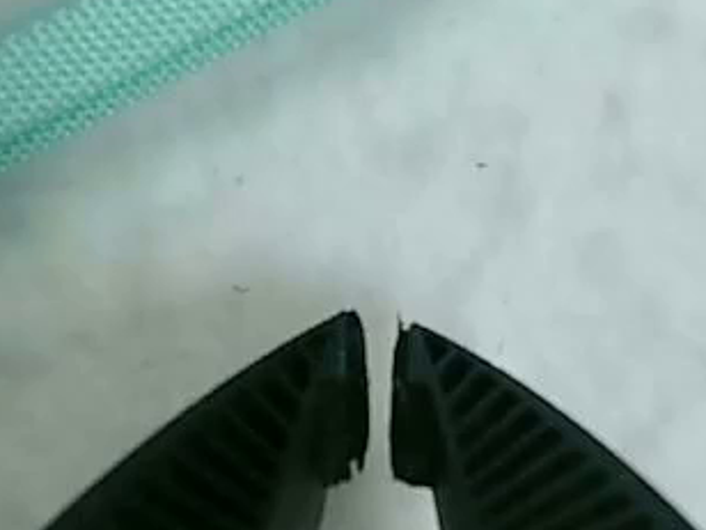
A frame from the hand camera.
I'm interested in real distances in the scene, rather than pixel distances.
Question: Between the point at (691,265) and the point at (528,322), what's the distance?
Answer: 2.5 cm

Question: If I'm looking through this camera, how far away is the point at (528,322)?
Answer: 14.5 cm

Question: depth from camera for the point at (122,69)
Answer: 15.0 cm

Question: Estimate depth: the point at (691,265).
Answer: 14.5 cm

Question: The point at (704,258) is less than 34 cm from camera, true? Answer yes or no.
Answer: yes

Question: Range to the point at (377,12)?
Answer: 14.9 cm

